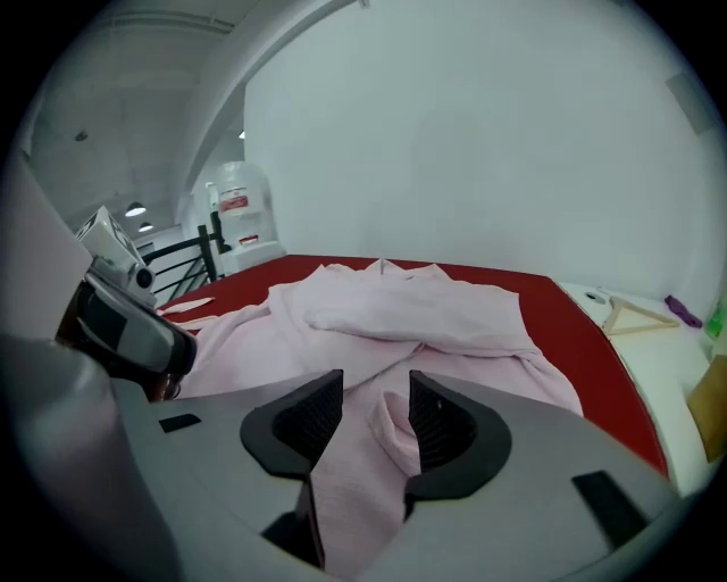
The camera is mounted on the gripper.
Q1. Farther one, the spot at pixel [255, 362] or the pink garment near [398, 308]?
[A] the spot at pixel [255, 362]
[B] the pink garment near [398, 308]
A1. B

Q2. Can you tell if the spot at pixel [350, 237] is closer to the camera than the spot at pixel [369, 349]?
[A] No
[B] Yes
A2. A

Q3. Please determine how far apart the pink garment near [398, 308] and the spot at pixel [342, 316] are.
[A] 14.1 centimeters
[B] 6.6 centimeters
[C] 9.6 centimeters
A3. C

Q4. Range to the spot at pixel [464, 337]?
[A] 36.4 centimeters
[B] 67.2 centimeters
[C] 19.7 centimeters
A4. C

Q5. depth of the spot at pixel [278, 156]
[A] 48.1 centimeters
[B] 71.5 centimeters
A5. B

